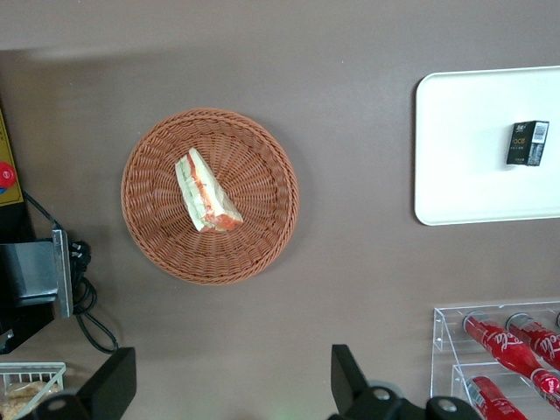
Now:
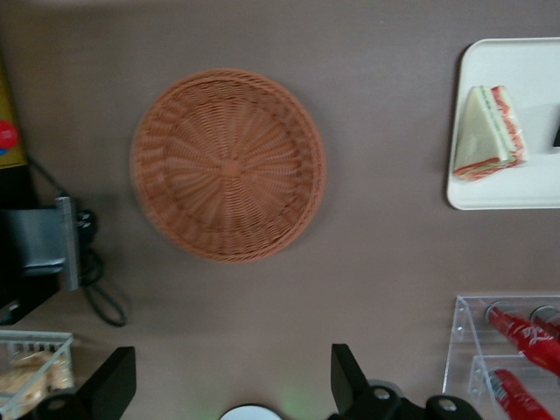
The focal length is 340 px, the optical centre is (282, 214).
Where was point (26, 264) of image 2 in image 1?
[21, 295]
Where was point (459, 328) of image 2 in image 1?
[439, 339]
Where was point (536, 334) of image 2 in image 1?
[507, 340]
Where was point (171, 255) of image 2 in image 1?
[160, 280]
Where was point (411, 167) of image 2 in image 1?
[380, 188]
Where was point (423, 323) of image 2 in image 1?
[404, 336]
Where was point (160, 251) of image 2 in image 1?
[150, 278]
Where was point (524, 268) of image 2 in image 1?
[494, 277]
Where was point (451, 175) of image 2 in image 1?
[417, 194]
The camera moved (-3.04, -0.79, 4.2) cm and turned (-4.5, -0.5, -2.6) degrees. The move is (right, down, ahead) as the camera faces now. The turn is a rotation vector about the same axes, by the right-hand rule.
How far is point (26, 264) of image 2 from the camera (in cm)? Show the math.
Same point in image 1: (21, 295)
Lens distortion: small
Without the rotation = (21, 295) rotated by (4.5, 0.5, 2.6) degrees = (27, 255)
Parallax in y = 255 - 264 = -9 px, too small to triangulate
Estimated depth: about 49.1 cm
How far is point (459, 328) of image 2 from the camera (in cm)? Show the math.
Same point in image 1: (439, 339)
Lens distortion: small
Without the rotation = (439, 339) rotated by (4.5, 0.5, 2.6) degrees = (433, 317)
Parallax in x = 433 - 459 = -26 px
Pixels from centre = 433 - 282 = 151 px
Depth = (focal length * move right - pixels from centre * move ahead) / parallax = (340 * (-3.04) - 151 * 4.2) / (-26) = (-1033.6 - 634.2) / (-26) = -1667.8 / (-26) = 64.1 cm
